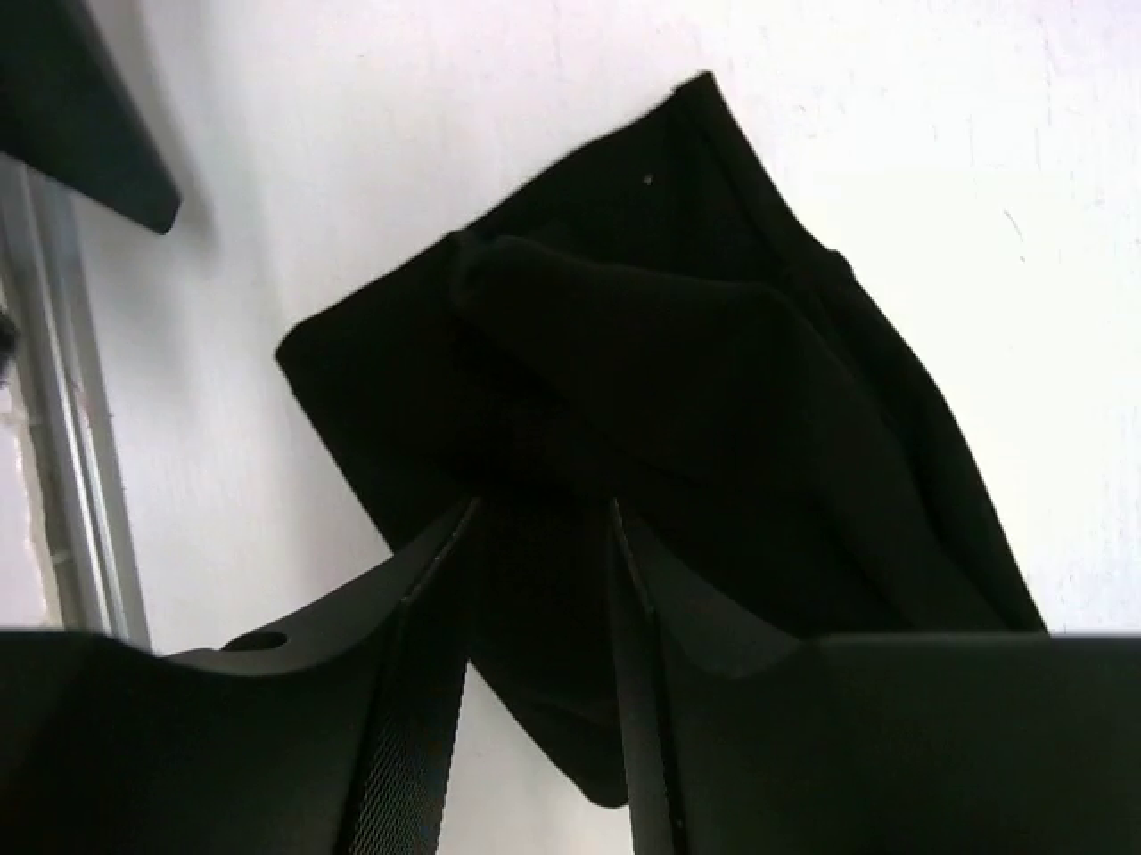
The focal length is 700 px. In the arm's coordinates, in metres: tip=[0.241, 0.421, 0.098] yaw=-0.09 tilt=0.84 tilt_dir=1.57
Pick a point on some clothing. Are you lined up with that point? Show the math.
Clothing: pixel (473, 383)
Going straight down, the gripper lands at: (570, 483)
Error right in the image ≈ -0.029 m
Error up in the image ≈ 0.030 m
Image right, in the arm's axes = (cos(yaw), sin(yaw)) = (cos(-0.09), sin(-0.09)) = (0.996, -0.090)
Image up, in the arm's axes = (-sin(yaw), cos(yaw)) = (0.090, 0.996)
Move = error right × image right + error up × image up = -0.029 × (0.996, -0.090) + 0.030 × (0.090, 0.996) = (-0.026, 0.032) m
Goal = tip + move = (0.241, 0.421) + (-0.026, 0.032) = (0.215, 0.453) m
Length of the move = √((-0.026)² + 0.032²) = 0.041 m
Lined up (within 0.02 m)? 0.041 ≥ 0.02, so no
